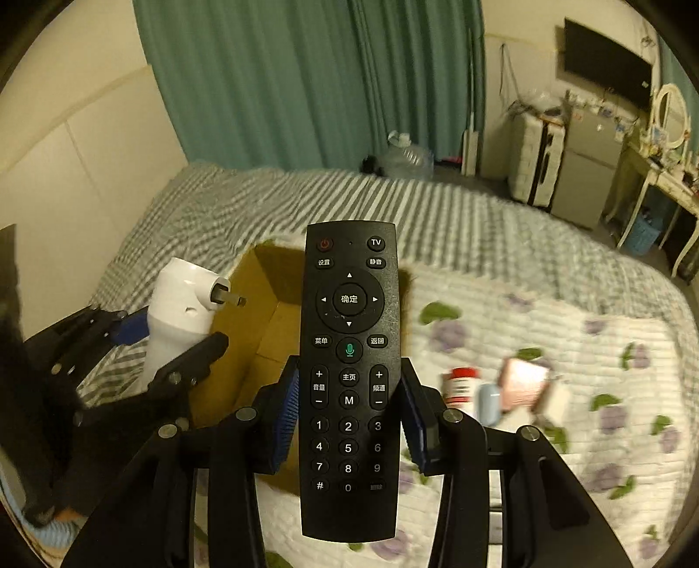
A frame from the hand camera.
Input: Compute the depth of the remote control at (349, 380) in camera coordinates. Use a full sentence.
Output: The range from the camera to the remote control at (349, 380) is 10 cm.
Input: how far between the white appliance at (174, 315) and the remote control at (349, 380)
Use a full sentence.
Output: Measured in 3D, the distance from the white appliance at (174, 315) to the remote control at (349, 380) is 11 cm.
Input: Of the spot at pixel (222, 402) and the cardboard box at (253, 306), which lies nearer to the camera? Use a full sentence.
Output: The nearer to the camera, of the spot at pixel (222, 402) and the cardboard box at (253, 306), is the spot at pixel (222, 402).
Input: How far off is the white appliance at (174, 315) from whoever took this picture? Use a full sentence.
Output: The distance between the lens and the white appliance at (174, 315) is 13 cm.
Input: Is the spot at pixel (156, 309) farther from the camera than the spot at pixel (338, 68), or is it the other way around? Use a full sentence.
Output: When the spot at pixel (156, 309) and the spot at pixel (338, 68) are compared by camera distance, the farther is the spot at pixel (338, 68).
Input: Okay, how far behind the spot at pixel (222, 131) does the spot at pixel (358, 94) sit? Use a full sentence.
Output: The distance from the camera to the spot at pixel (358, 94) exceeds that to the spot at pixel (222, 131) by 73 cm.
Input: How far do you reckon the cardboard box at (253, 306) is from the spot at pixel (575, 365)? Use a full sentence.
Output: As the crow flies, the cardboard box at (253, 306) to the spot at pixel (575, 365) is 43 cm.
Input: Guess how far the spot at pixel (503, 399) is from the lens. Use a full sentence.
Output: Looking through the camera, the spot at pixel (503, 399) is about 26 cm away.
